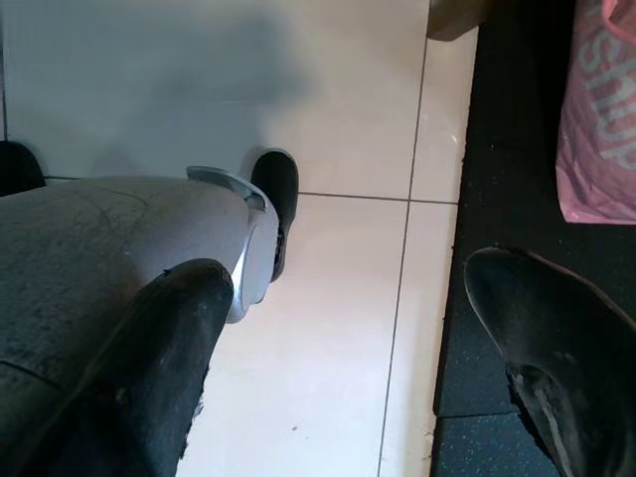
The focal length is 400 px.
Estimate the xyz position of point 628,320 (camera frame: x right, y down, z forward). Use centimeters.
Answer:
(5.0, 1.4, 6.4)

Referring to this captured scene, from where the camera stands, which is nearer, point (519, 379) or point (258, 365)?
point (519, 379)

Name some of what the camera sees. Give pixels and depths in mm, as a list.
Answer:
- pink bag (602, 110): 434 mm

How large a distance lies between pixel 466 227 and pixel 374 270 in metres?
0.166

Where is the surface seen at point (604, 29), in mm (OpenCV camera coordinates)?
(289, -206, 403)

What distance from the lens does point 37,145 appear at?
53.8cm

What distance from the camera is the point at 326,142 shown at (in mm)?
594

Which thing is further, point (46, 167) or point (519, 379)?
point (46, 167)

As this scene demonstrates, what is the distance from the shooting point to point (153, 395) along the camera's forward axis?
6.1cm

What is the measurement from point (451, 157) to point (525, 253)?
577 millimetres

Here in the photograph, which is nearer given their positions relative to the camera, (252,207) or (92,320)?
(92,320)

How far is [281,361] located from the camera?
639 millimetres

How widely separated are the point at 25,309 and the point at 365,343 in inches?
24.21

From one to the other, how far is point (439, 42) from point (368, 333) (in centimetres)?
46.9

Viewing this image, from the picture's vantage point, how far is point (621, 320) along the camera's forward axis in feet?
0.209

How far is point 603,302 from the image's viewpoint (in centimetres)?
6.7

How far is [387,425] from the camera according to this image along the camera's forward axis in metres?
0.675

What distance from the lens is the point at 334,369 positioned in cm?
65.2
